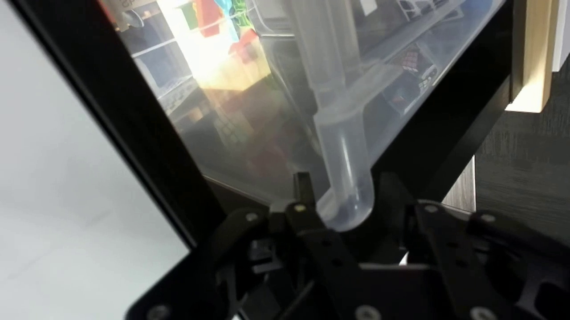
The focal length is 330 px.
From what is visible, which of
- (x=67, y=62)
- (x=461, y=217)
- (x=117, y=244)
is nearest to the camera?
(x=67, y=62)

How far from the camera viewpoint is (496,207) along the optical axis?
1.574 metres

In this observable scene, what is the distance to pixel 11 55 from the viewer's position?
78 mm

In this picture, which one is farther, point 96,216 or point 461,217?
point 461,217

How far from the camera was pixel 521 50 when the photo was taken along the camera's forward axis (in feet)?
1.142

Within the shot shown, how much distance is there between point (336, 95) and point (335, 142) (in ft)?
0.063

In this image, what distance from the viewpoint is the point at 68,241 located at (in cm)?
9.7

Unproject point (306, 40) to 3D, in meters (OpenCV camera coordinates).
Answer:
(0.007, -0.043, 0.116)

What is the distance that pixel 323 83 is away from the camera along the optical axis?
0.406 ft

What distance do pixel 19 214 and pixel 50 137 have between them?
22 millimetres

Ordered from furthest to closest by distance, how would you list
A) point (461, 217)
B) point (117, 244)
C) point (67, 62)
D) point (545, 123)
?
point (461, 217), point (545, 123), point (117, 244), point (67, 62)

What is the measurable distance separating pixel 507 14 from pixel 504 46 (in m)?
0.031

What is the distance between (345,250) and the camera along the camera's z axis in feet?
0.310

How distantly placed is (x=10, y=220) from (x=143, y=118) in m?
0.043

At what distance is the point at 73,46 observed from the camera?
84mm

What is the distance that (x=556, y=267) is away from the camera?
0.095 metres

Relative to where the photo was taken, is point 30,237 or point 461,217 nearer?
point 30,237

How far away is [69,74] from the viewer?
0.086 meters

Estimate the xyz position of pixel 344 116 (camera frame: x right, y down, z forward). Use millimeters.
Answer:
(23, -17, 127)

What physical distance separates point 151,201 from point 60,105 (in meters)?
0.039

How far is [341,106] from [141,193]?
78mm

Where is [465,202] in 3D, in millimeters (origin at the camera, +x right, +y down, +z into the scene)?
(918, 217, 1686)

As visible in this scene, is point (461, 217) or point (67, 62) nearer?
point (67, 62)
